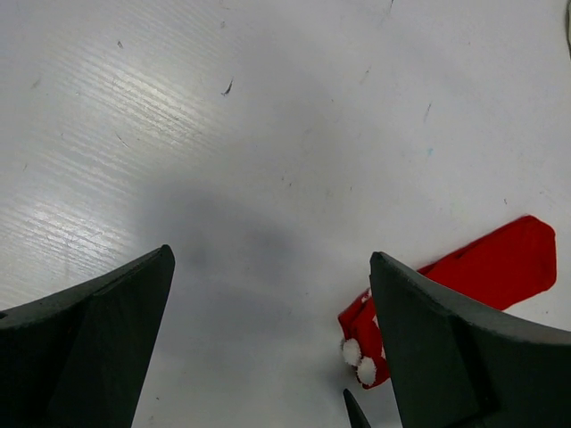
Hey, is the red fabric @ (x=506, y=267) within 5.4 inches of your fingertips right now?
1) No
2) Yes
1) No
